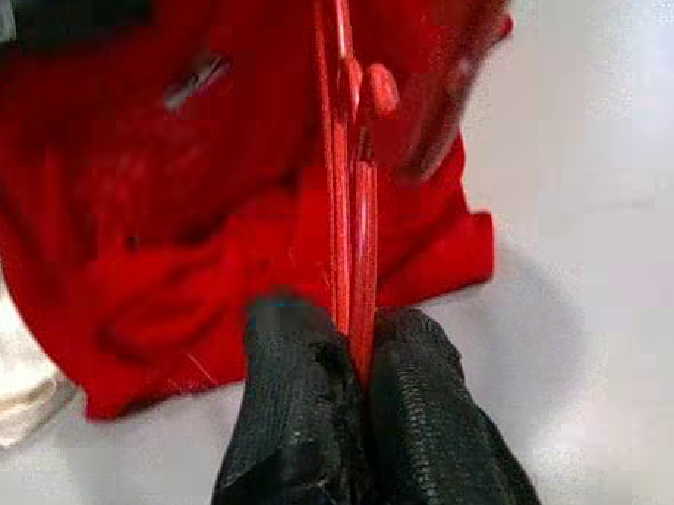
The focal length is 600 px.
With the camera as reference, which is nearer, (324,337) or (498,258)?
(324,337)

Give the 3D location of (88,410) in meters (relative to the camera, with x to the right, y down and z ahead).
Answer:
(-0.107, 0.068, 0.243)

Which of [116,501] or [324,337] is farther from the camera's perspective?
[116,501]

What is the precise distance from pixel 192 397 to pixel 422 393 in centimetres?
19.0

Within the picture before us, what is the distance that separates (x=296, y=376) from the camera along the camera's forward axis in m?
0.067

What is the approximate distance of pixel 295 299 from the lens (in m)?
0.083

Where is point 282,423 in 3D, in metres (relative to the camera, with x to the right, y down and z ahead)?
(-0.006, 0.018, 0.062)

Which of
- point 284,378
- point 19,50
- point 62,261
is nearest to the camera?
point 284,378

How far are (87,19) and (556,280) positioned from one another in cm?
17.6

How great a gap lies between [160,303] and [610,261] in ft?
0.571

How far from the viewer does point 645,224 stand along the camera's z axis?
0.224 m

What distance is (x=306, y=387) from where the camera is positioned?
0.066 meters

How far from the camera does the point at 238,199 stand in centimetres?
25.2

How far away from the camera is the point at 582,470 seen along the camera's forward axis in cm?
16.1

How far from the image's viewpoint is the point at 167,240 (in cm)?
25.1

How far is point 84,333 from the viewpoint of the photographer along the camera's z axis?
237 mm

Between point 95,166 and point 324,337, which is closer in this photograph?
point 324,337

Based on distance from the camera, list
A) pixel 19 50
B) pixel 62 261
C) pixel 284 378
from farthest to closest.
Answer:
pixel 62 261
pixel 19 50
pixel 284 378

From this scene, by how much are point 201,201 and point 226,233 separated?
21 mm

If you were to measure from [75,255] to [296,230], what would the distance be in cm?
9.1

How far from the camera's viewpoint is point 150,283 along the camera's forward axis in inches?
9.48

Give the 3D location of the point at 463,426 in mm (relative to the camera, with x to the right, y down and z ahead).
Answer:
(14, 19, 64)

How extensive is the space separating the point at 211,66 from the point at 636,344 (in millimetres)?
163
